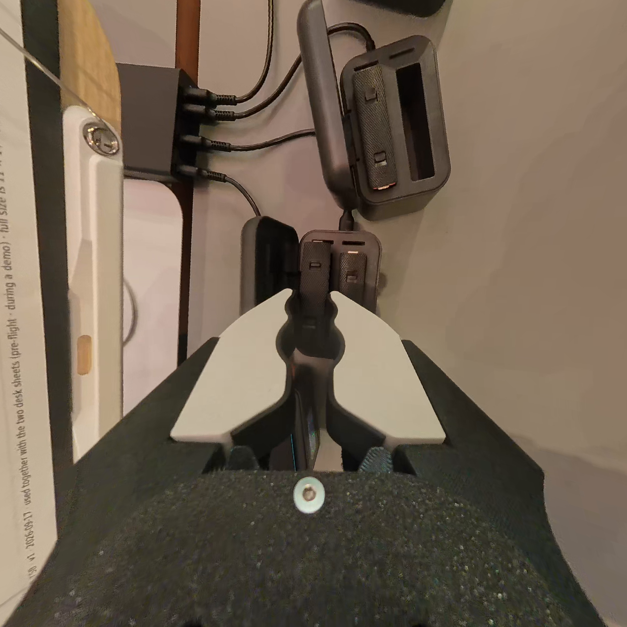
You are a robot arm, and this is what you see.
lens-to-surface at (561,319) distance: 17.7 cm
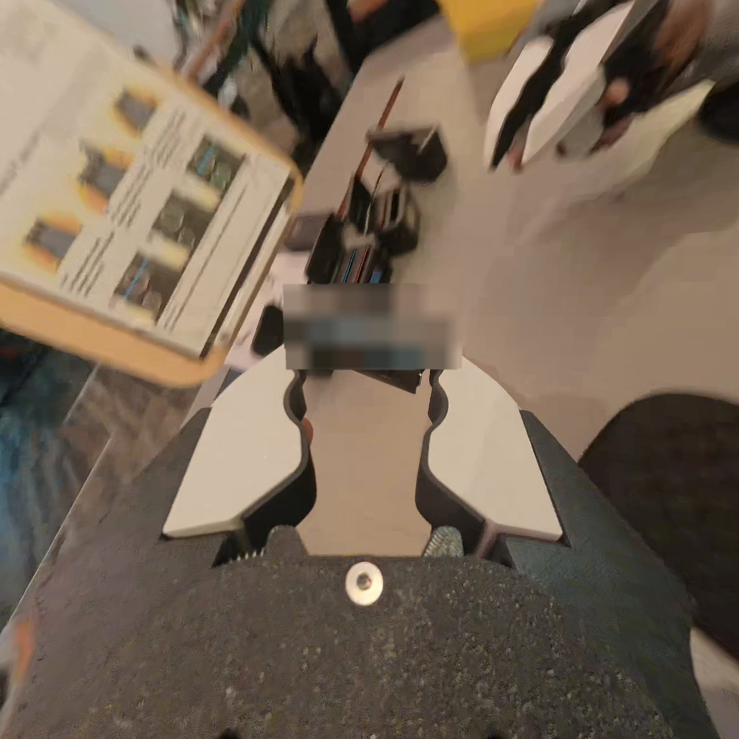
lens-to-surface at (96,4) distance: 312.8 cm
